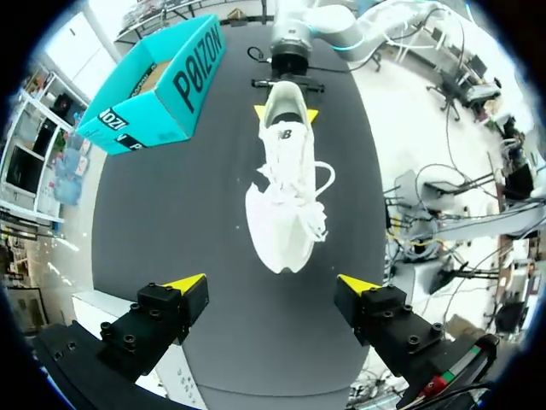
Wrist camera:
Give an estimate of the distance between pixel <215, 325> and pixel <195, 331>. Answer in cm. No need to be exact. 5 centimeters
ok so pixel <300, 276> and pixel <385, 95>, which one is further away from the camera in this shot pixel <385, 95>
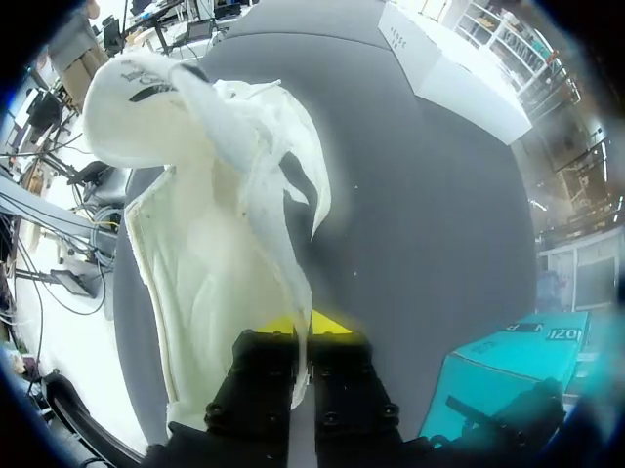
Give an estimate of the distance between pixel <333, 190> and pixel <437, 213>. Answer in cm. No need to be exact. 13 centimeters
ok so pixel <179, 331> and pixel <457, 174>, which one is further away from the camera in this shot pixel <457, 174>
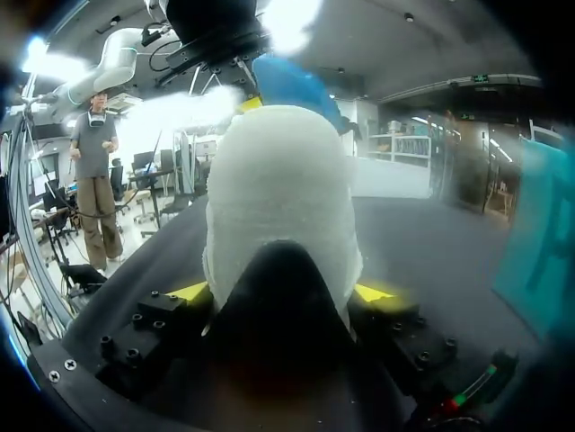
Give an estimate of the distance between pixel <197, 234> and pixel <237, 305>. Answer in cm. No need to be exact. 20 centimeters
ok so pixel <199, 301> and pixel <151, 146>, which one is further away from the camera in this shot pixel <151, 146>
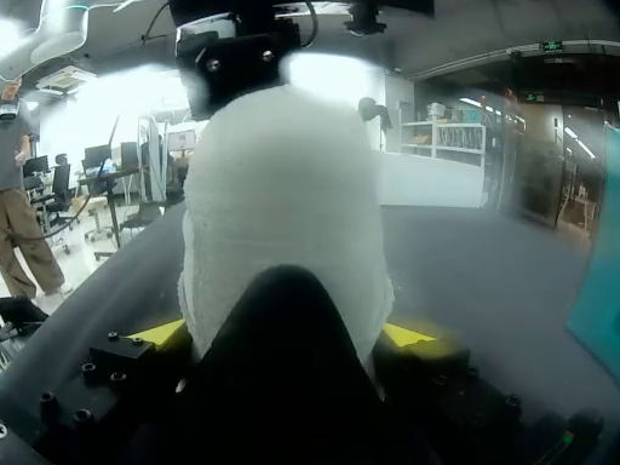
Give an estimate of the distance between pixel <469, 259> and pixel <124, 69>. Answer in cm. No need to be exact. 541 centimeters
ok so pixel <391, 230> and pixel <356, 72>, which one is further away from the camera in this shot pixel <356, 72>
